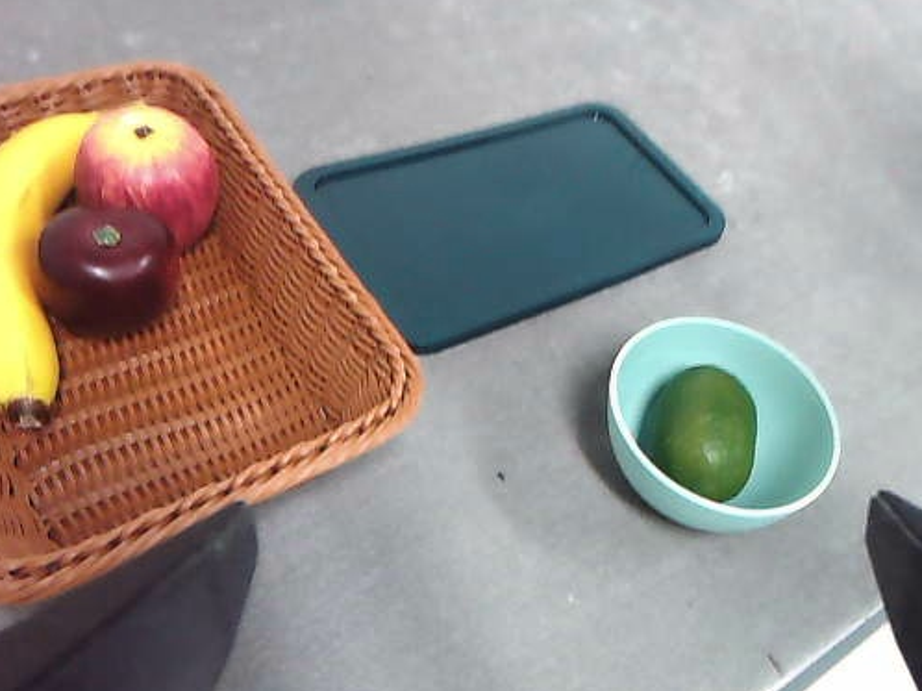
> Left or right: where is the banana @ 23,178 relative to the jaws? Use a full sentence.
Aligning the TCP with the banana @ 23,178 requires a shift to the left.
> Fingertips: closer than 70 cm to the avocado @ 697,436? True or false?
true
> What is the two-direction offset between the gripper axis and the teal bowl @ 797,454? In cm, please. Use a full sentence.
The gripper should go 12.0 cm to the right and 15.1 cm down.
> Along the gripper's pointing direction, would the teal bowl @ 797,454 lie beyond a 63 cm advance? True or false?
false
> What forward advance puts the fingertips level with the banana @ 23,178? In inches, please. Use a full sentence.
Counting only the direction the gripper points, the banana @ 23,178 is ahead of the jaw tips by 12.5 in.
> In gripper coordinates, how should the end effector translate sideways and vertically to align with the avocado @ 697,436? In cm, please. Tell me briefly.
Move 6.5 cm to the right and 13.2 cm down.
